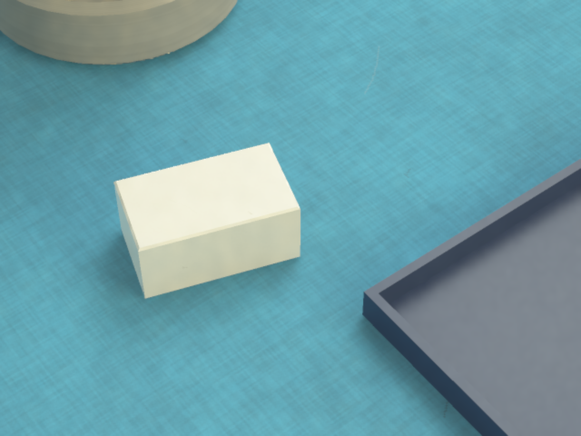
depth excess of the spot at pixel <94, 38> over the spot at pixel <445, 427> = 107 millimeters
the block at <208, 219>–the spot at pixel <97, 5> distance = 126 millimeters
distance from the spot at pixel <94, 38> to the spot at pixel <520, 397> = 238 millimeters
